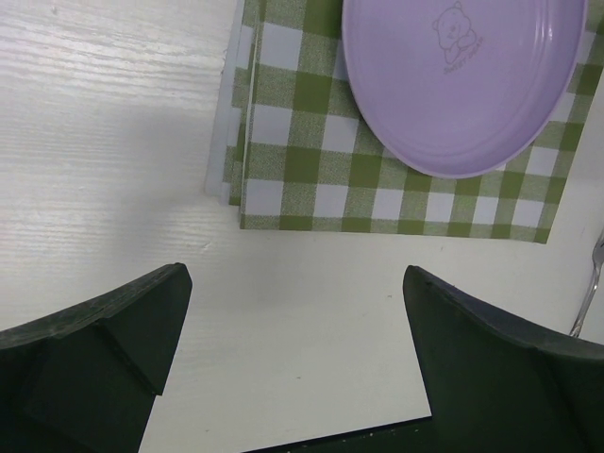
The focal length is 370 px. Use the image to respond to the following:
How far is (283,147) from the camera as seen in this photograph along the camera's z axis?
0.248 meters

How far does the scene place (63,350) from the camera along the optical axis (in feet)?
0.245

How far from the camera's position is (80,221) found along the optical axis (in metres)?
0.220

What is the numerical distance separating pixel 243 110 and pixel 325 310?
6.57 inches

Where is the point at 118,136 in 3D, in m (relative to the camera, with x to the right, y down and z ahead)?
(-0.110, -0.055, 0.214)

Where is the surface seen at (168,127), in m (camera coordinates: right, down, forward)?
(-0.083, -0.062, 0.222)

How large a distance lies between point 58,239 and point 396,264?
0.805 feet

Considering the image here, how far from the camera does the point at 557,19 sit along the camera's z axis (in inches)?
10.92

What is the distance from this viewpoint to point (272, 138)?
0.800ft

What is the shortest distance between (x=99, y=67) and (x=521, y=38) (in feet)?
0.972

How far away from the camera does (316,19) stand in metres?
0.231

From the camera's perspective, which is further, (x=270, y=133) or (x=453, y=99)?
(x=453, y=99)

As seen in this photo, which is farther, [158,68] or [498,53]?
[498,53]

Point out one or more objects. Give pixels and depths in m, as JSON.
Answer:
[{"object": "plate", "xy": [462, 85], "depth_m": 0.277}]

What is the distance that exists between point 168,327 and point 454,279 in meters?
0.284

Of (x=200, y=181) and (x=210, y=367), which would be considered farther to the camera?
(x=210, y=367)

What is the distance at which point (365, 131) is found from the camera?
0.871 feet

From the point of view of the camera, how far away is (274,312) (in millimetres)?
286
